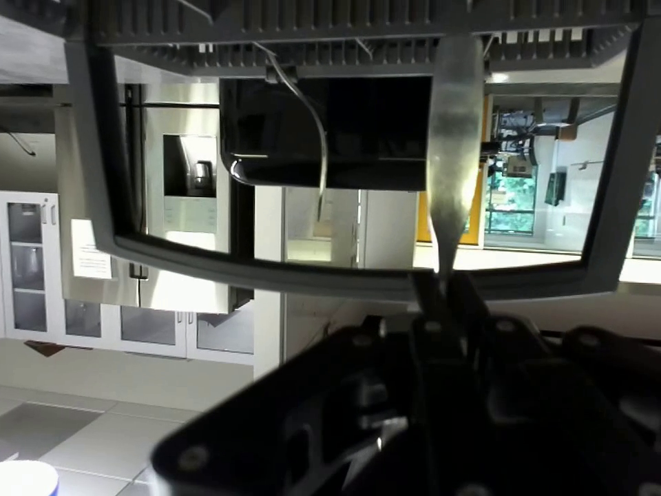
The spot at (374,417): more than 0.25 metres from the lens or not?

No.

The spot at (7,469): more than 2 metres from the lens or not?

No.

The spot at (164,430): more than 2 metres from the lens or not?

Yes.

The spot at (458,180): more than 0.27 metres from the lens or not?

No.

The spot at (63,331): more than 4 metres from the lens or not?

No.

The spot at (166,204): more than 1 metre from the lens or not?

Yes.

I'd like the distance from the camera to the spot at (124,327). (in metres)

3.05 metres.

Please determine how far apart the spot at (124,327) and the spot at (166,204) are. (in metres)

1.03 metres.

